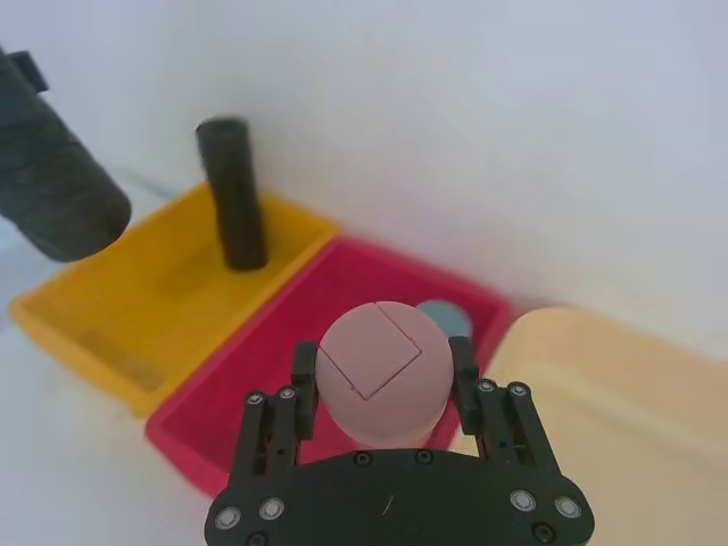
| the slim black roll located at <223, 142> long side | 6.3 inches. |
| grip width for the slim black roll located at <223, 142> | 1.5 inches. |
